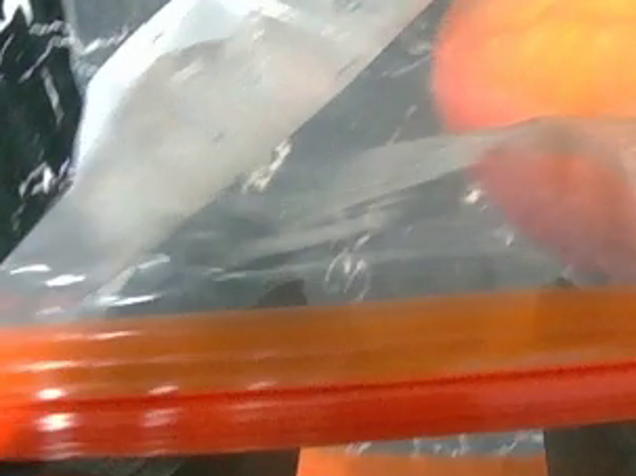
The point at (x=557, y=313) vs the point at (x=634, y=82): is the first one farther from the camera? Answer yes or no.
no

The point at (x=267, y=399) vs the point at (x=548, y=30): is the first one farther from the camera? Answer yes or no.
no

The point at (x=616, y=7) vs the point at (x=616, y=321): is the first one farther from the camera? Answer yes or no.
yes

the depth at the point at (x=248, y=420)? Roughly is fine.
9 cm.

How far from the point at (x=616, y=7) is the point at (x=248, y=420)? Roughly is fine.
Estimated: 9 cm.

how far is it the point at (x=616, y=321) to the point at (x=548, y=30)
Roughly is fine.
It comes to 7 cm.

